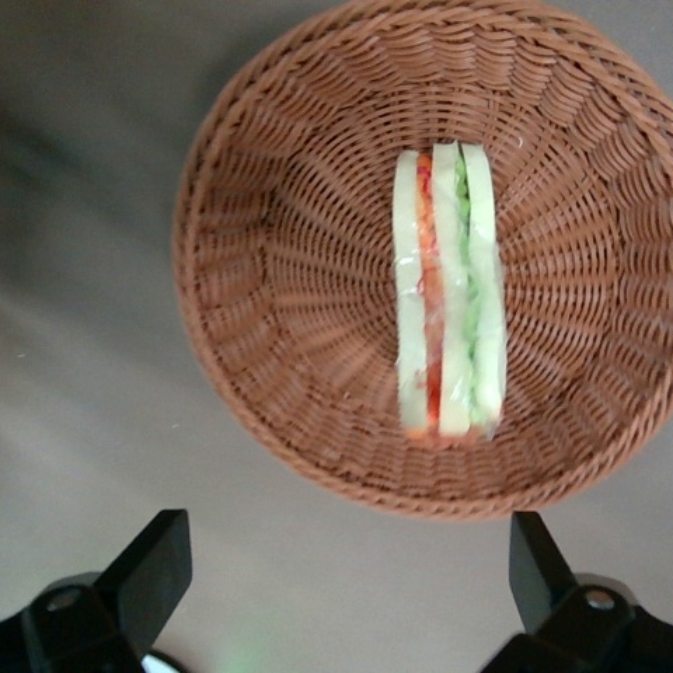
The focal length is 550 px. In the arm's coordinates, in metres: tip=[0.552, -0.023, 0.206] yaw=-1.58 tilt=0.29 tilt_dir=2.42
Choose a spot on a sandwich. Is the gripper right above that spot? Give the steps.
Sandwich: at (449, 276)
Where the gripper would land: (401, 393)
Gap right in the image ≈ 0.017 m
Gap up in the image ≈ 0.043 m
Image right, in the arm's axes = (cos(yaw), sin(yaw)) = (cos(-1.58), sin(-1.58)) = (-0.009, -1.000)
Image up, in the arm's axes = (-sin(yaw), cos(yaw)) = (1.000, -0.009)
Move = gap right × image right + gap up × image up = 0.017 × (-0.009, -1.000) + 0.043 × (1.000, -0.009) = (0.043, -0.017) m
Goal = tip + move = (0.552, -0.023) + (0.043, -0.017) = (0.595, -0.040) m
Distance to move = √(0.043² + (-0.017)²) = 0.046 m
Lined up (within 0.02 m)? 0.046 ≥ 0.02, so no
